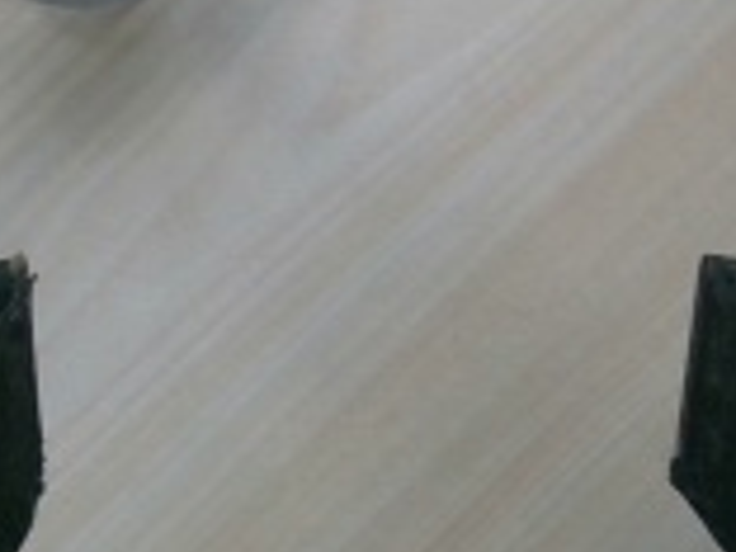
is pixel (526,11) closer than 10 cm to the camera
no
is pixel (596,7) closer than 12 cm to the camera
no
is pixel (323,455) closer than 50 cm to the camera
yes
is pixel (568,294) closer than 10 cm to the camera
no
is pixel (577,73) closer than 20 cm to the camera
no
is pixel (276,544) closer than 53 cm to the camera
yes
